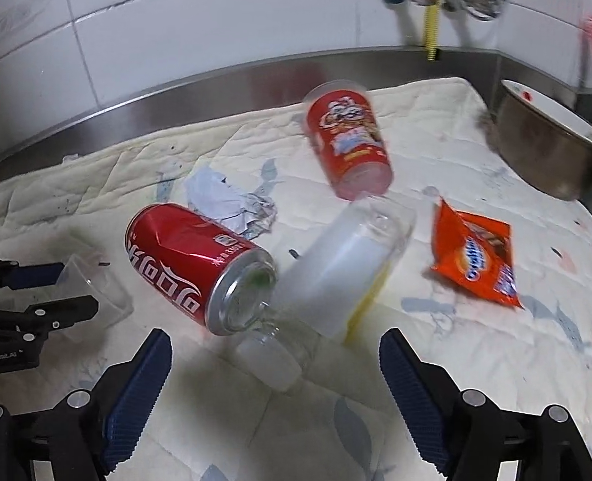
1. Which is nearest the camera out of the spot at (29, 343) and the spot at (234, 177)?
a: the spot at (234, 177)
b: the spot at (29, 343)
b
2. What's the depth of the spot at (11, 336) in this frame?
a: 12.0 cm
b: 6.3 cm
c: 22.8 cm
a
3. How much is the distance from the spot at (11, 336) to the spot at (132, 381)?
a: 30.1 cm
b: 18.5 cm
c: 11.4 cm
c
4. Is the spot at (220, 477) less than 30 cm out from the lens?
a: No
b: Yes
b
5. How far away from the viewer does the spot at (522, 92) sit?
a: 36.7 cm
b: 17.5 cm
a
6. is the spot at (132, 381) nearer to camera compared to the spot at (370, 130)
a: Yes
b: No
a
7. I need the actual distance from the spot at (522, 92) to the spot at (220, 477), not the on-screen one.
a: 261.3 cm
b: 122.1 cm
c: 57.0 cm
c
